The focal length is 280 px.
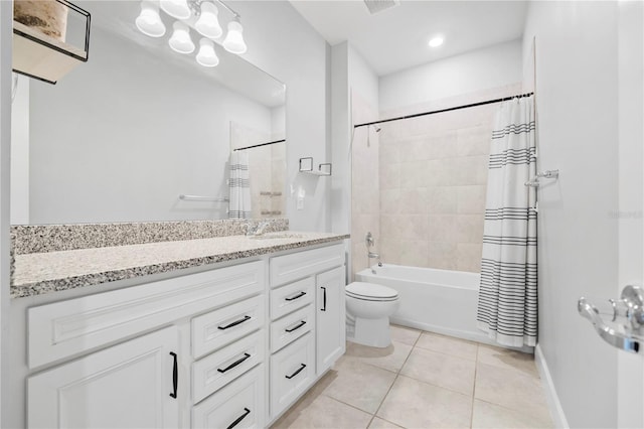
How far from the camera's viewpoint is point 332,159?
270 centimetres

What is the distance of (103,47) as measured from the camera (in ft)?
3.92

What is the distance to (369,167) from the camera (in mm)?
3082

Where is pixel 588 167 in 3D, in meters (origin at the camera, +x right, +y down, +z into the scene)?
(0.91, -0.16, 0.96)

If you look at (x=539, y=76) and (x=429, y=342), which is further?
(x=429, y=342)

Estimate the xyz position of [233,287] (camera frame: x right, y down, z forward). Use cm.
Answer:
(-33, 27, 106)

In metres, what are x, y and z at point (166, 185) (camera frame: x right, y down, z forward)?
(-0.78, -0.14, 1.41)

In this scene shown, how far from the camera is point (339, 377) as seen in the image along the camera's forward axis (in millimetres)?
1782

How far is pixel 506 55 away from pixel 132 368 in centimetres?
353

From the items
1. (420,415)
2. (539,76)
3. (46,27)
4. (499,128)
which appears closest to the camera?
(46,27)

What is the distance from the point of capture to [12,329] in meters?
0.58

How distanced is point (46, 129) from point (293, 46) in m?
1.77

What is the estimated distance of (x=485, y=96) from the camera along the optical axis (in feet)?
9.09

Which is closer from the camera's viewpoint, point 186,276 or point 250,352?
point 186,276

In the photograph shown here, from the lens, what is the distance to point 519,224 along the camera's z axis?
199cm

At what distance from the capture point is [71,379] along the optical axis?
656mm

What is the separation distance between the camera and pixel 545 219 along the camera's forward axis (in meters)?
1.64

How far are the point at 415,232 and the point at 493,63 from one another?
1805mm

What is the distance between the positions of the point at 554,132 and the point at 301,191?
5.36ft

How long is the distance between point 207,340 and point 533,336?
213 centimetres

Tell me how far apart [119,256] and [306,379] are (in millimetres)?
1070

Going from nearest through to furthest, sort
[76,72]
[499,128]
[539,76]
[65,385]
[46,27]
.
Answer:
[65,385] → [46,27] → [76,72] → [539,76] → [499,128]

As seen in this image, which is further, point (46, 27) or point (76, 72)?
point (76, 72)
